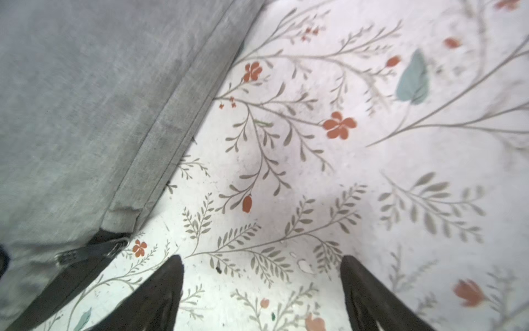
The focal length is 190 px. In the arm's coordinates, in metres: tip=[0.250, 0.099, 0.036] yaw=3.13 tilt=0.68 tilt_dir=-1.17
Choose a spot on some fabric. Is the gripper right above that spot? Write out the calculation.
Fabric: pixel (383, 90)
Going straight down, the gripper lands at: (277, 251)
Error right in the picture ≈ 0.069 m
Error up in the picture ≈ 0.097 m
Picture right, in the arm's axes = (cos(yaw), sin(yaw)) = (cos(3.13), sin(3.13)) = (-1.000, 0.012)
Picture up, in the arm's axes = (-sin(yaw), cos(yaw)) = (-0.012, -1.000)
Move = error right × picture right + error up × picture up = 0.069 × (-1.000, 0.012) + 0.097 × (-0.012, -1.000) = (-0.070, -0.096) m
Target = tip + move = (0.250, 0.099) + (-0.070, -0.096) = (0.180, 0.003) m
Length of the move = √((-0.070)² + (-0.096)²) = 0.119 m
Lined up (within 0.02 m)? 0.119 ≥ 0.02, so no
